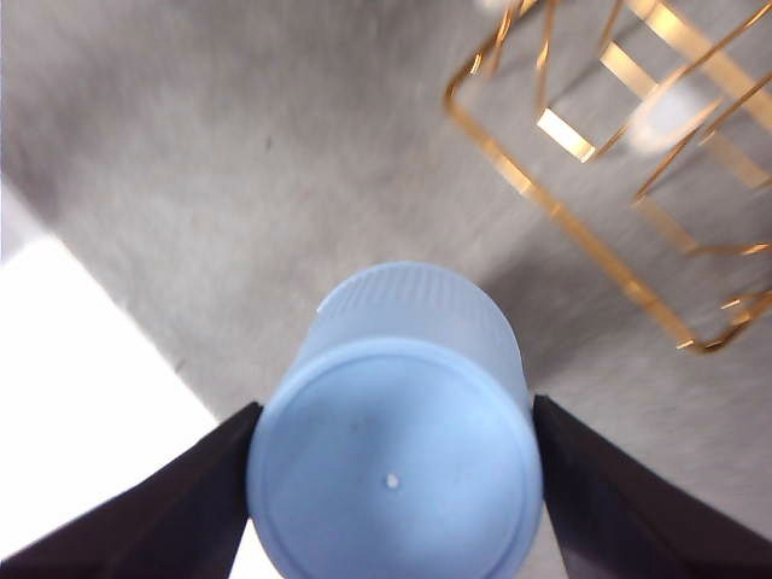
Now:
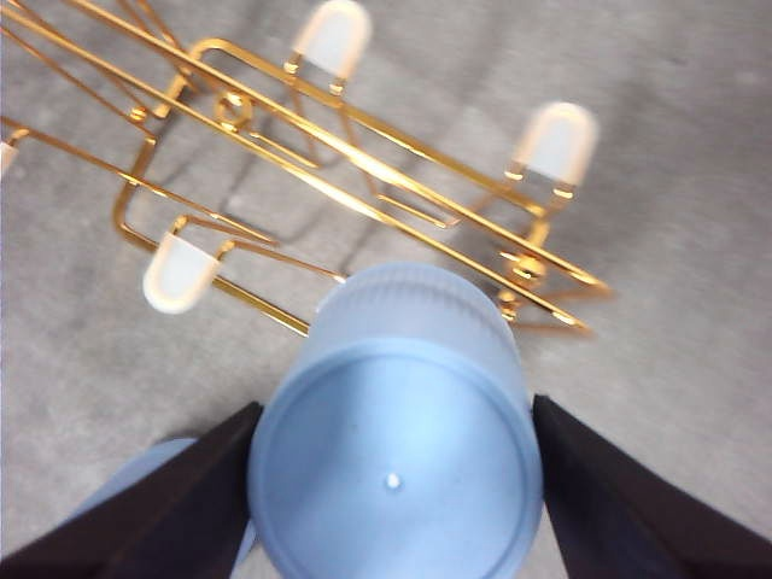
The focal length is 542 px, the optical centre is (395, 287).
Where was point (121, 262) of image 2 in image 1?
[441, 133]
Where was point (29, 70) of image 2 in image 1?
out of view
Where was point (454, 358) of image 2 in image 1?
moved
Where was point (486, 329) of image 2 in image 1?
moved
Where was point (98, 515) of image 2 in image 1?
on the gripper
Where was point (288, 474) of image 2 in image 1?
moved
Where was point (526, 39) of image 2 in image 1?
out of view
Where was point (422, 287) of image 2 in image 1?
moved
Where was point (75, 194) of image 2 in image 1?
[417, 62]
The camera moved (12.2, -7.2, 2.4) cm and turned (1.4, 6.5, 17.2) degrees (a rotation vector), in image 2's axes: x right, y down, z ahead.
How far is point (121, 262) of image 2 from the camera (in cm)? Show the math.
Match in image 1: (441, 133)
Lens distortion: small
With the camera's turn undone = (441, 133) rotated by (-1.4, -6.5, -17.2) degrees = (335, 149)
Parallax in x = 335 - 121 = 214 px
Pixels from centre = 335 - 395 = -60 px
Depth = (focal length · move right - pixels from centre · move ahead) / parallax = (542 · 12.2 - (-60) · 2.4) / 214 = (6612.4 - (-144)) / 214 = 6756.4 / 214 = 31.6 cm
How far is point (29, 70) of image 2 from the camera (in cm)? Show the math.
Match in image 1: out of view, so can't triangulate
Depth by eye ≈ 32.7 cm
